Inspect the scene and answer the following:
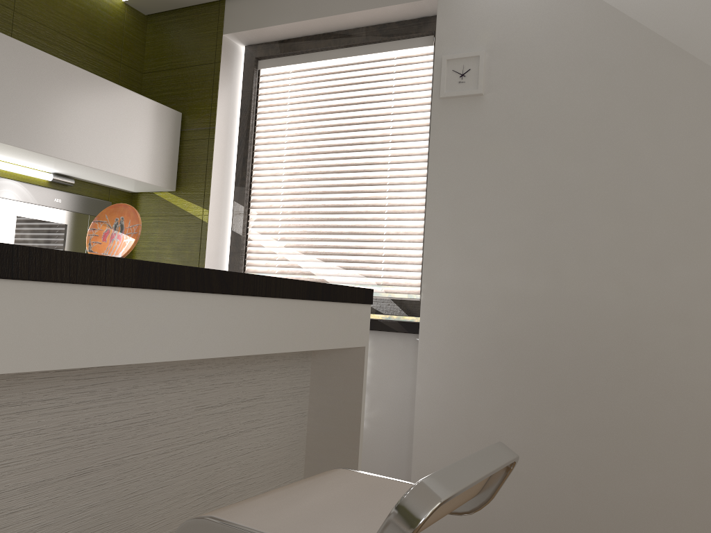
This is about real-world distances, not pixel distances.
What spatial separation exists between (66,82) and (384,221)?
10.4 m

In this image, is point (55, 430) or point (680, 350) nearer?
point (55, 430)

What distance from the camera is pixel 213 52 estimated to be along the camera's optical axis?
3.32m

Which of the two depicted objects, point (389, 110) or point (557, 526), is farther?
point (389, 110)

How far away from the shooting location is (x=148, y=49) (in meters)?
3.54

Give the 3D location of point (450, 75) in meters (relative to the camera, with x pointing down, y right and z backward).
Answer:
(-0.80, 0.40, -2.58)

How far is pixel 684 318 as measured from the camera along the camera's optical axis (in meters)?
2.14

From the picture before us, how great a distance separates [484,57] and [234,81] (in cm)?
150

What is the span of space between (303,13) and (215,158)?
0.87 m

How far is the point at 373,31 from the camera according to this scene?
308 centimetres

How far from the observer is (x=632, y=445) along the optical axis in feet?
7.14

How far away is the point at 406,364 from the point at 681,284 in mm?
1124

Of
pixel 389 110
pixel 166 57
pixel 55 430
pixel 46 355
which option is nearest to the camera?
pixel 46 355

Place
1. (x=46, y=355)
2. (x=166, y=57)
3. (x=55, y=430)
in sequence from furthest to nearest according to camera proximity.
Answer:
(x=166, y=57) > (x=55, y=430) > (x=46, y=355)

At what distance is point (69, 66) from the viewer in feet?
8.92

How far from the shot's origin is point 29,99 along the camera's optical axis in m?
2.55

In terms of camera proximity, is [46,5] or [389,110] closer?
[46,5]

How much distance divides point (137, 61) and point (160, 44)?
0.16 meters

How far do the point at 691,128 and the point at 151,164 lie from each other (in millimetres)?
2452

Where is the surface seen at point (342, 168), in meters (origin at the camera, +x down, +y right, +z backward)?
(-2.01, -0.26, -12.62)

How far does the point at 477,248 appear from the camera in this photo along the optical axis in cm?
248

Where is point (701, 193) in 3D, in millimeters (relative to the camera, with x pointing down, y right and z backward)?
(-253, 1207, -2148)

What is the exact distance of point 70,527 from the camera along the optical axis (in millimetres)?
1281
